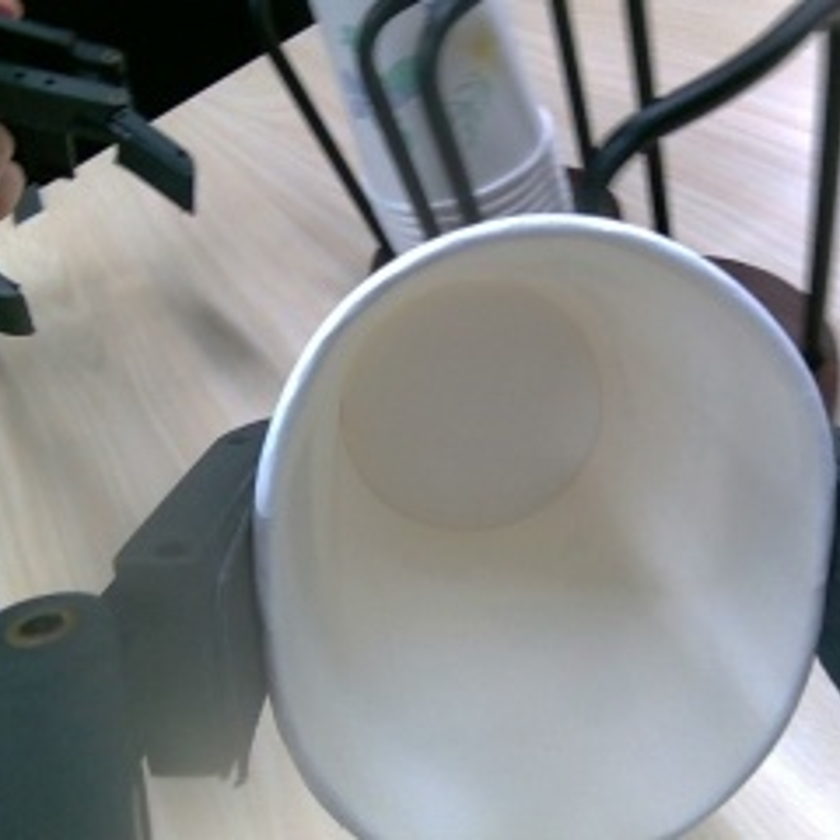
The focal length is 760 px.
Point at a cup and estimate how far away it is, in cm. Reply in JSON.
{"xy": [537, 540], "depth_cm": 13.3}
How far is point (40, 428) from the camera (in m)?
0.342
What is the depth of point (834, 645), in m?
0.083
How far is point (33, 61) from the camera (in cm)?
28.9
